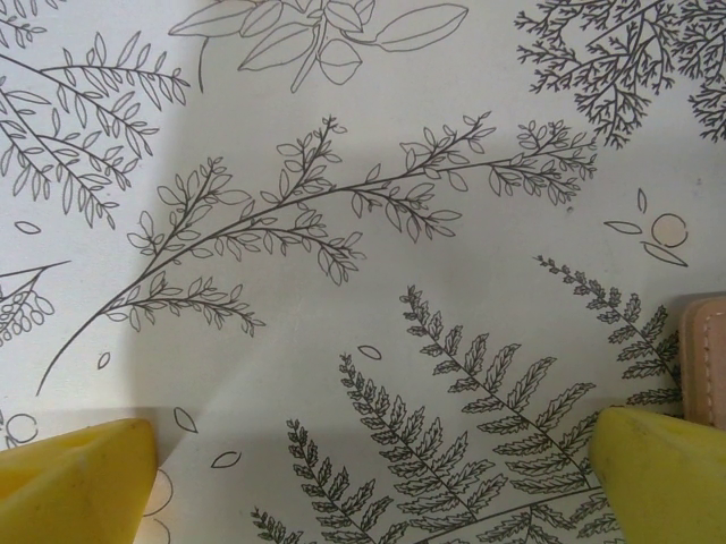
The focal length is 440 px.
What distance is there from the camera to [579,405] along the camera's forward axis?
9.3cm

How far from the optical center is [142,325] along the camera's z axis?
96 mm

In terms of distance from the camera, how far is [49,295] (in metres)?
0.096

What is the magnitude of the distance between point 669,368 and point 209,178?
0.106 metres

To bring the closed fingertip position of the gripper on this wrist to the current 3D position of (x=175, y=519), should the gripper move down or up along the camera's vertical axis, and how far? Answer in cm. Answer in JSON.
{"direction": "down", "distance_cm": 2.0}

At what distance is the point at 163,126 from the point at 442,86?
61mm

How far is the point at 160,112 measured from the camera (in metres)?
0.096

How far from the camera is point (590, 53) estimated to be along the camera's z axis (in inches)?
3.67

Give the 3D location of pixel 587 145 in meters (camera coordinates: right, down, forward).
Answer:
(0.047, -0.027, 0.093)

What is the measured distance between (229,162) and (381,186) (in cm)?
3.3

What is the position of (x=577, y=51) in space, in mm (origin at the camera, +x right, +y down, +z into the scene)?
(45, -47, 93)

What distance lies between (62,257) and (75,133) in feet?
0.091

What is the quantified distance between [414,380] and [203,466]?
49mm

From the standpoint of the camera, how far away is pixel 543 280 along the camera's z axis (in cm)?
9.3

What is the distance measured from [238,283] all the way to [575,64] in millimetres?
86

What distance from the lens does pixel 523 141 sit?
0.093m

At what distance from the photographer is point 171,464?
0.095 metres

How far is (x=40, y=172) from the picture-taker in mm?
97

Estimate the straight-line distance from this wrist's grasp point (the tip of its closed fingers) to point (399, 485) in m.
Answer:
0.012

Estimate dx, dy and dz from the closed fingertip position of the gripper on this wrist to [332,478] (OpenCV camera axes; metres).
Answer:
(-0.009, 0.010, 0.001)

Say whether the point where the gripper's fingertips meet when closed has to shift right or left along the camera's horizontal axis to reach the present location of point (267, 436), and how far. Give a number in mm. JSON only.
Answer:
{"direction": "left", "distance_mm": 23}

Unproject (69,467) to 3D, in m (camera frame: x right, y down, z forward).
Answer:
(-0.048, 0.031, 0.070)
